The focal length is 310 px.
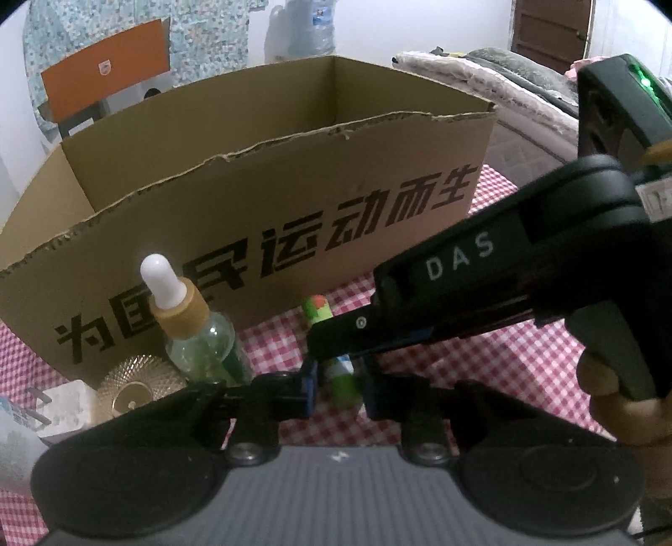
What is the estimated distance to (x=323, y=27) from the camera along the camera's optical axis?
1.263m

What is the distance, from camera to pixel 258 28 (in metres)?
1.299

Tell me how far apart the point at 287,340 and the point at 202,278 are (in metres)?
0.066

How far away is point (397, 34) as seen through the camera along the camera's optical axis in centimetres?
163.2

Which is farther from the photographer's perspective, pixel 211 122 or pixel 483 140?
pixel 211 122

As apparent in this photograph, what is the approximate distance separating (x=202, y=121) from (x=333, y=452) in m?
0.306

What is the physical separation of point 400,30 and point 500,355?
7.766 ft

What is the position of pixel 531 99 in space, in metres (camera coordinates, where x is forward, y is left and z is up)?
(0.429, -0.368, 0.358)

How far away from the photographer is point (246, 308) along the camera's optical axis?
16.7cm

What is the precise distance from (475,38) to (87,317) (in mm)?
3040

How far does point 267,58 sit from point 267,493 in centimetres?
205.3

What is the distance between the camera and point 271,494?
0.155 ft

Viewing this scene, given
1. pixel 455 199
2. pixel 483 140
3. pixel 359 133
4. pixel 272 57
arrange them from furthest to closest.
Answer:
pixel 272 57 > pixel 455 199 > pixel 483 140 > pixel 359 133

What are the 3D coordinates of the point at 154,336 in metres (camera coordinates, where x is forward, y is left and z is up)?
(0.137, 0.091, -0.024)

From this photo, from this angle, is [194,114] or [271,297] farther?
[194,114]

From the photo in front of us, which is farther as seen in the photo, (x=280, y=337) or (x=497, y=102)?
(x=497, y=102)

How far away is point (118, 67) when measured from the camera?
629 millimetres

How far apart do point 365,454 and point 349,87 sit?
33.9cm

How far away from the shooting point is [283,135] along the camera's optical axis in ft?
1.022

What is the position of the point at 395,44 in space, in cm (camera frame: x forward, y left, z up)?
(169.0, -41.5, 171.9)

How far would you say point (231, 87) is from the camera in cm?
24.7

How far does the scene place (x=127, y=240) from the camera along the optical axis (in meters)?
0.096

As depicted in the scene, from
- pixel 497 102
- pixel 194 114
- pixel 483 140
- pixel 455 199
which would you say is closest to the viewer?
pixel 483 140
